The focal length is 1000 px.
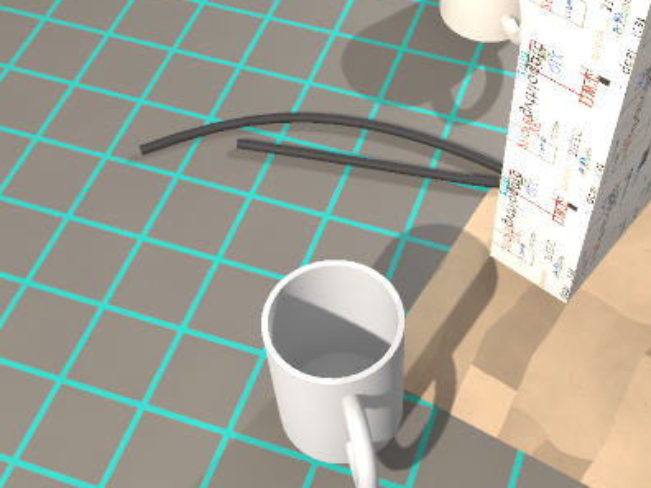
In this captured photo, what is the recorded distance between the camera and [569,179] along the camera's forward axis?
0.495 metres

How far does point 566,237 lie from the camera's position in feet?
1.738

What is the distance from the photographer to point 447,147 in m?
0.639

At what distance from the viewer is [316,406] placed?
1.551 feet

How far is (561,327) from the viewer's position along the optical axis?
0.566 metres

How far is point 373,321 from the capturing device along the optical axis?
519 millimetres

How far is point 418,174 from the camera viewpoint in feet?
2.065

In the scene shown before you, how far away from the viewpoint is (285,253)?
0.607 m

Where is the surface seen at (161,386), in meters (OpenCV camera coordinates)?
(-0.091, 0.080, 0.561)

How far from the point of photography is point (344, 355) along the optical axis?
1.835 ft
